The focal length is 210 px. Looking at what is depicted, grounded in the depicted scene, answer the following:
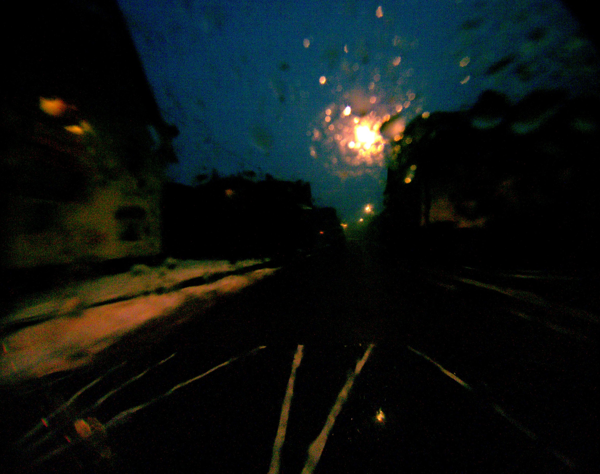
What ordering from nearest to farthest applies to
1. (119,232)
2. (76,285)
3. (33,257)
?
(33,257)
(76,285)
(119,232)

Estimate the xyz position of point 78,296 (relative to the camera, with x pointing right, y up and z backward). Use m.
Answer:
(-5.36, -1.38, -5.06)

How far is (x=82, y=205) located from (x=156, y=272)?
396 cm

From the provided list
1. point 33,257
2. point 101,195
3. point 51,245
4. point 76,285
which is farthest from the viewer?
point 101,195

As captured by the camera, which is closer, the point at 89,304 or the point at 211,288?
the point at 89,304

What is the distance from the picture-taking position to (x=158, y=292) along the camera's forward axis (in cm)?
583

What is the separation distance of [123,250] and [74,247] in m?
1.90

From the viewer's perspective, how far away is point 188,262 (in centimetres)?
1237

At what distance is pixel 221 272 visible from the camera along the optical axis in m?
8.98

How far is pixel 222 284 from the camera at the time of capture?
653cm

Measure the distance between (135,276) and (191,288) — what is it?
8.15 ft

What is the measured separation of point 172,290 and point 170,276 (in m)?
1.48

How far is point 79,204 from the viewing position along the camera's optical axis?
5.01 m

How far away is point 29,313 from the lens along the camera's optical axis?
412 cm

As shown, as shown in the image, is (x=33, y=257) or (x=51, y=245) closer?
(x=33, y=257)

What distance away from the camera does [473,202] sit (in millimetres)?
15188

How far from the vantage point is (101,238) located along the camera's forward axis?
7.04 metres

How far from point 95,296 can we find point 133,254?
3.95 m

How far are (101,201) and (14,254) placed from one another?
2748 mm

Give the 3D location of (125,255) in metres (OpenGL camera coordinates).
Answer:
(-6.81, -0.62, -8.18)

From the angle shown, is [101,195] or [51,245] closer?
[51,245]

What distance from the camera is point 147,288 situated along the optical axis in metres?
5.87

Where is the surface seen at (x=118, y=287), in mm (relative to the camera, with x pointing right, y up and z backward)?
(-5096, -1352, -5890)
